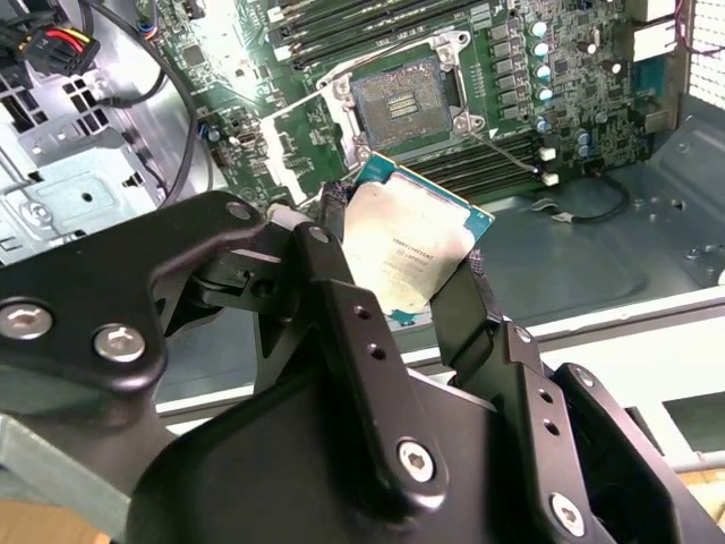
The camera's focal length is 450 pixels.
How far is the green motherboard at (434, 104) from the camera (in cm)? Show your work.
Physical size ≈ 29.9 cm
Endpoints: (197, 104), (636, 104)
Apparent size = 636 − 197 = 439 px
Distance from the camera = focal length × physical size / apparent size = 450 × 29.9 / 439 = 30.6 cm
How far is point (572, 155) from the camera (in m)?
0.32
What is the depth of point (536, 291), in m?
0.25
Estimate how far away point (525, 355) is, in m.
0.11
